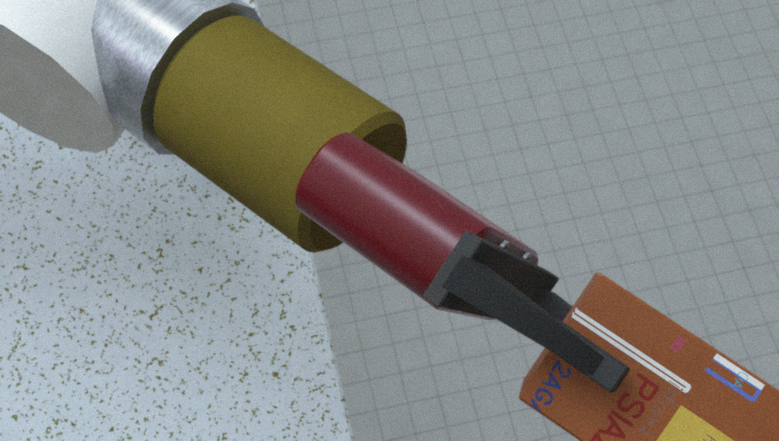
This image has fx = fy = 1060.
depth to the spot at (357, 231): 0.325 m
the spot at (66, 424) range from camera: 0.602 m
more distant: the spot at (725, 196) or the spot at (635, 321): the spot at (725, 196)
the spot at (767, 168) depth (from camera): 1.651 m
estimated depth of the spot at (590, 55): 1.737 m
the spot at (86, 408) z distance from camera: 0.606 m
